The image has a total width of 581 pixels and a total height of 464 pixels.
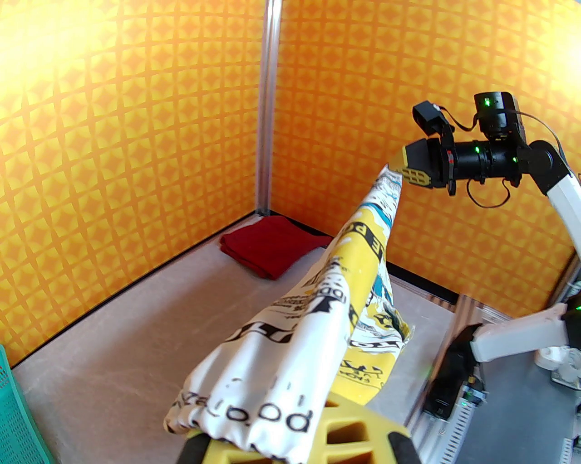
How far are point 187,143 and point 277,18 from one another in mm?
464

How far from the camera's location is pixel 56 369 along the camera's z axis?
1.527 ft

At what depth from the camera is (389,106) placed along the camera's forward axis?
0.669 meters

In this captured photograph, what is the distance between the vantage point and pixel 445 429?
17.30 inches

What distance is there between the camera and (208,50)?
2.075ft

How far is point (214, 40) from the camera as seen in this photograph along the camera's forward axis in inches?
24.76

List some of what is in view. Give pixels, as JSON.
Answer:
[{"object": "cloth", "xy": [317, 308]}]

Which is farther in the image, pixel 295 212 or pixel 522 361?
pixel 295 212

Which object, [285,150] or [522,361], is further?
[285,150]

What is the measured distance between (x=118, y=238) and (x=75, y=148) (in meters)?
0.262

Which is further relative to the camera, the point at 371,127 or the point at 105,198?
the point at 371,127

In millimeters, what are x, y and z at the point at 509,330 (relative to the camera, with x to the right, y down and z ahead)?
(350, 142, 371)

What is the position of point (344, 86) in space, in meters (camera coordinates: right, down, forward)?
(0.143, -0.409, 0.717)

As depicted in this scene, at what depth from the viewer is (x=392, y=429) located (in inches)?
2.37

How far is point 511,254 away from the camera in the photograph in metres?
0.611

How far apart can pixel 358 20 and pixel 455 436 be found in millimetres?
964

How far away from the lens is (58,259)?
527 mm

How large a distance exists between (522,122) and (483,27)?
328mm
